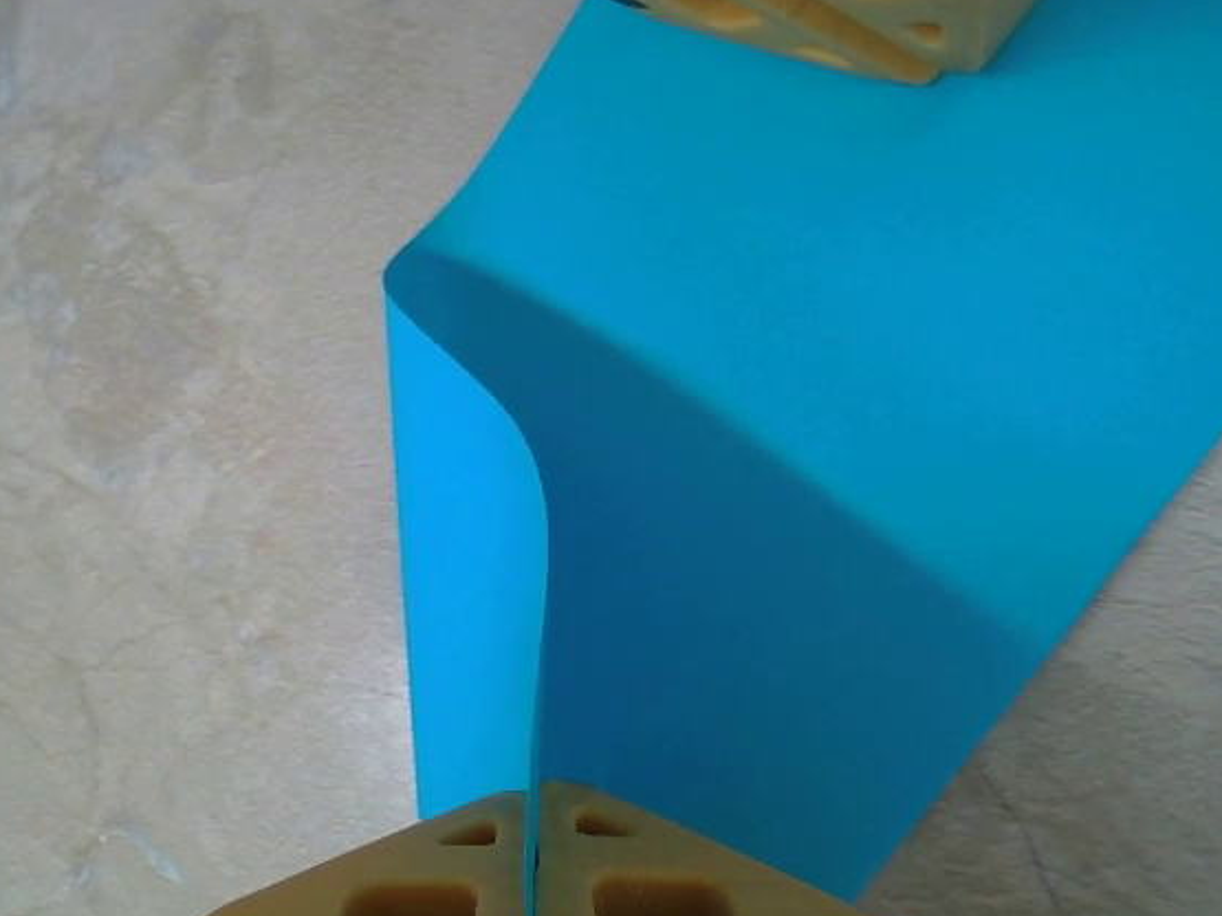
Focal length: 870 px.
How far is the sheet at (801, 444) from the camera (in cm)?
10.4
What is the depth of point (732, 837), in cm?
9.7
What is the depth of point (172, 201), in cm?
16.3
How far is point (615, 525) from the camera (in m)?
0.11
